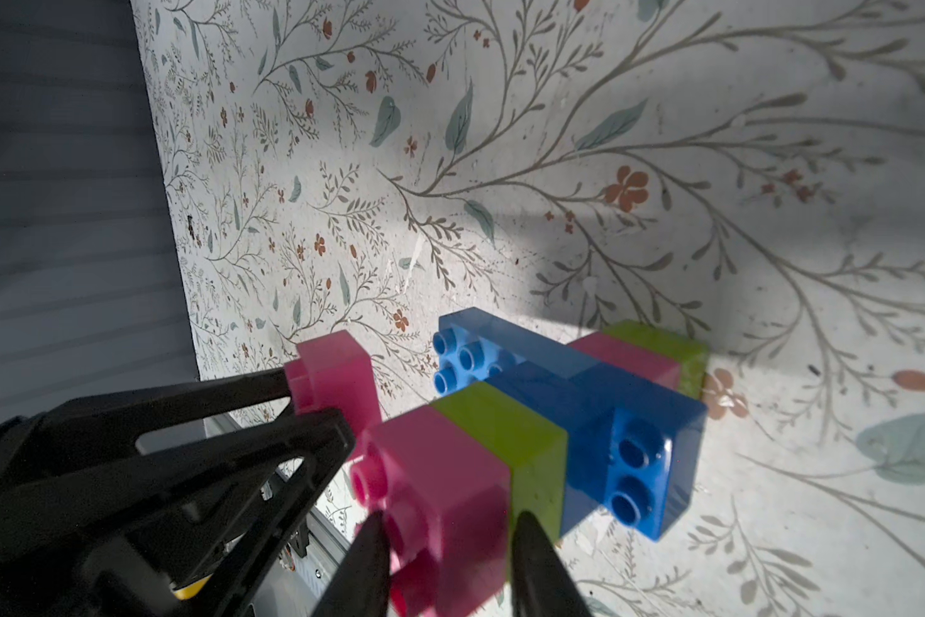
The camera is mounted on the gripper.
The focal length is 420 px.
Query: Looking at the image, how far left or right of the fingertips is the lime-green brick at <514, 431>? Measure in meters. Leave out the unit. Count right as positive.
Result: 0.013
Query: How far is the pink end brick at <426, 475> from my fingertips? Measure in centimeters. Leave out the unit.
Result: 1.9
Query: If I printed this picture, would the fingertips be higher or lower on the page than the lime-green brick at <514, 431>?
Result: lower
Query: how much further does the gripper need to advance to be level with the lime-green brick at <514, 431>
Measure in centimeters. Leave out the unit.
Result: 1.4
